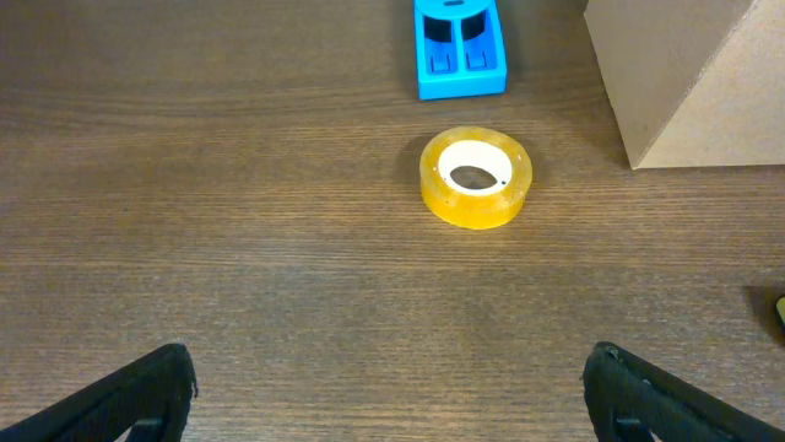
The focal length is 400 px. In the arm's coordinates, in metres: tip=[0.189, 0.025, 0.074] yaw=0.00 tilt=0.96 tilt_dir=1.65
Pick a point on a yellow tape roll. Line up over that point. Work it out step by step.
Yellow tape roll: at (476, 178)
Spot straight below the gripper: (414, 397)
Gap right in the image ~ 0.036 m
Gap up in the image ~ 0.111 m
Image right, in the arm's axes = (cos(yaw), sin(yaw)) = (cos(0.00), sin(0.00)) = (1.000, 0.000)
Image up, in the arm's axes = (-sin(yaw), cos(yaw)) = (0.000, 1.000)
Move = gap right * image right + gap up * image up = 0.036 * (1.000, 0.000) + 0.111 * (0.000, 1.000) = (0.036, 0.111) m
Goal = tip + move = (0.189, 0.025) + (0.036, 0.111) = (0.225, 0.136) m
Length of the move = sqrt(0.036**2 + 0.111**2) = 0.117 m
Lined up before the move (within 0.02 m)? 0.117 >= 0.02, so no
